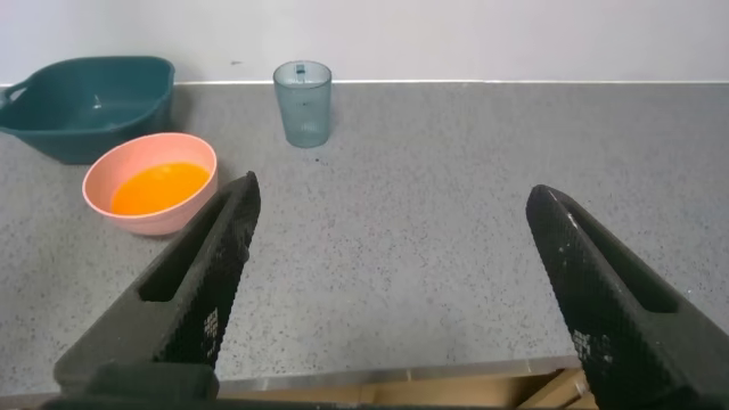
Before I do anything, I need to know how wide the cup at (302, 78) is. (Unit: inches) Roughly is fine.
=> 3 inches
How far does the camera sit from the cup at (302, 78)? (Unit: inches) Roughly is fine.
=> 23 inches
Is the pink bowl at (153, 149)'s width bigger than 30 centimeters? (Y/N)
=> N
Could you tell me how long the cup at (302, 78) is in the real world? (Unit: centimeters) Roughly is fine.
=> 13 centimeters
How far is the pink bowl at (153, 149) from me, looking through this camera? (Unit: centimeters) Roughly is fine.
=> 49 centimeters
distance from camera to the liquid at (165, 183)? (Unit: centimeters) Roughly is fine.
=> 49 centimeters
